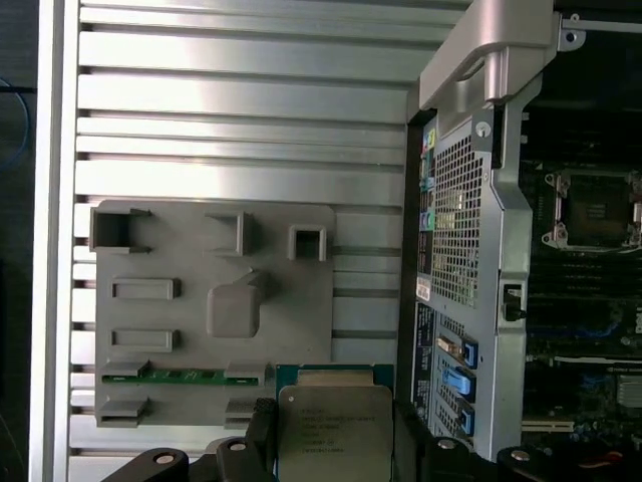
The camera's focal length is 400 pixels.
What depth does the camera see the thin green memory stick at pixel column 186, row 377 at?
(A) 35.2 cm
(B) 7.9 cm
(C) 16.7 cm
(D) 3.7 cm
(A) 35.2 cm
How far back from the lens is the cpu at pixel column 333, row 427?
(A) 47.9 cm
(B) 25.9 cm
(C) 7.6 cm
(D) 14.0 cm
(D) 14.0 cm
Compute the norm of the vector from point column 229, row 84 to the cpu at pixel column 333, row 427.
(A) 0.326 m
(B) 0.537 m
(A) 0.326 m
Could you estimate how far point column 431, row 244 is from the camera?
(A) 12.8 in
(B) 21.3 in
(A) 12.8 in
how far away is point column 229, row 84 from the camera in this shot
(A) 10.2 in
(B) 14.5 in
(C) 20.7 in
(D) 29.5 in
(B) 14.5 in
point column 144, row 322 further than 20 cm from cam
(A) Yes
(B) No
(A) Yes
